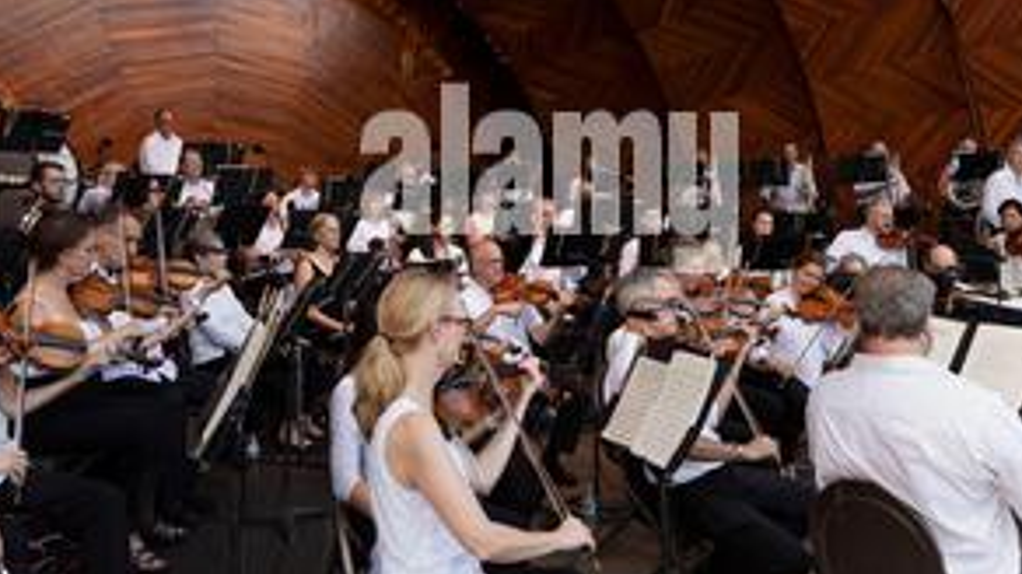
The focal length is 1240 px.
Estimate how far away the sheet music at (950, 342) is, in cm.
449.8
